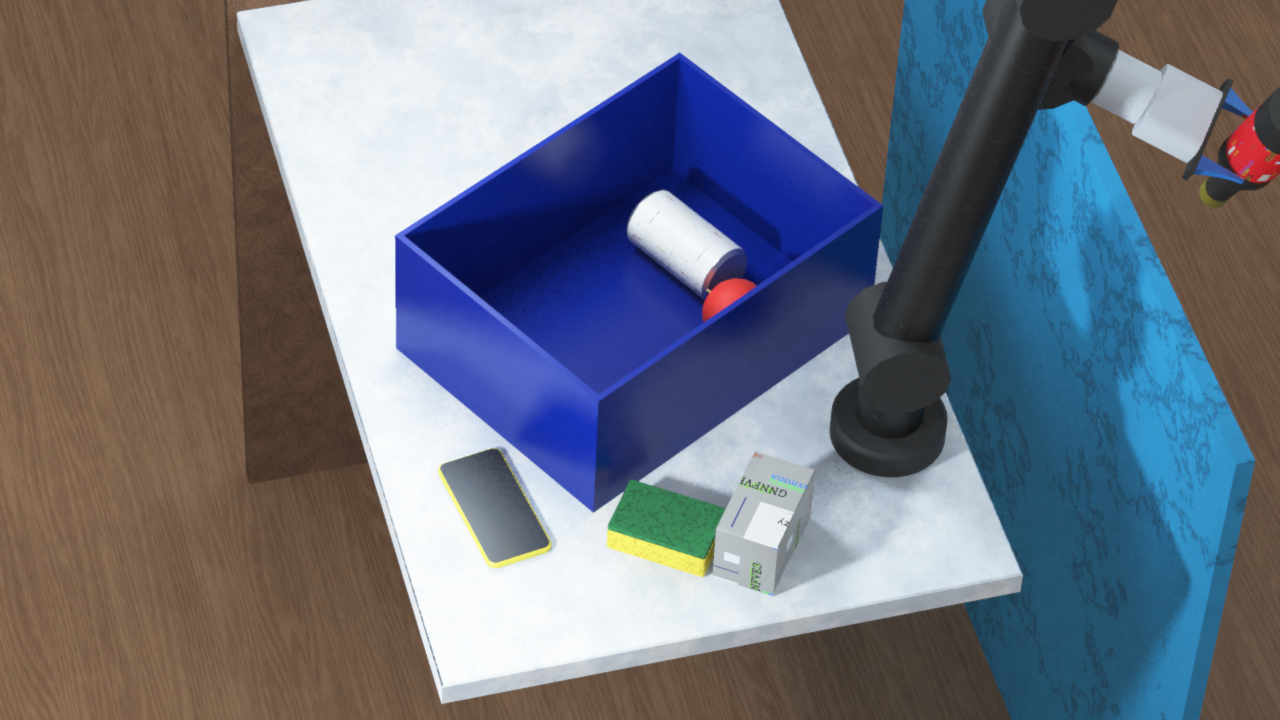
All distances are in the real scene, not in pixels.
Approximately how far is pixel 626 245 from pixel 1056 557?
0.676 metres

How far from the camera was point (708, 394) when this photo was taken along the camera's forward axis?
4439 mm

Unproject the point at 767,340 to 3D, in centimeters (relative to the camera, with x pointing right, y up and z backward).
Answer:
(13.0, 2.0, -446.3)

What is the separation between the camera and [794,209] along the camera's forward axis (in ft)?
15.066

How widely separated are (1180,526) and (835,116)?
1541 mm

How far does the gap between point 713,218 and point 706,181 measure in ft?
0.136

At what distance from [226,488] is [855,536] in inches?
50.99

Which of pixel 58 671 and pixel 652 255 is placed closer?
pixel 652 255

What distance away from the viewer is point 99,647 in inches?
208.45

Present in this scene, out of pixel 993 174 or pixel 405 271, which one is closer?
pixel 993 174

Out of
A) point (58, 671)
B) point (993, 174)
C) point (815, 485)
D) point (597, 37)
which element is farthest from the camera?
point (58, 671)

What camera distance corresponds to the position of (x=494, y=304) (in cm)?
459.1

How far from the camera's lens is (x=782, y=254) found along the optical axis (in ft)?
15.269

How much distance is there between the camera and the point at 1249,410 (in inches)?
221.22

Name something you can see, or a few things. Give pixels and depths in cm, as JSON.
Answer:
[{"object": "sponge", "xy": [665, 528], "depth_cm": 435.4}, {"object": "phone", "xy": [494, 508], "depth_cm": 439.8}]

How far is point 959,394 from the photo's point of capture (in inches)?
206.47

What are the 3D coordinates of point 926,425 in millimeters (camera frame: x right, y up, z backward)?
(291, -67, -4457)

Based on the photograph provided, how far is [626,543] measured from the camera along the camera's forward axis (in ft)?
14.308
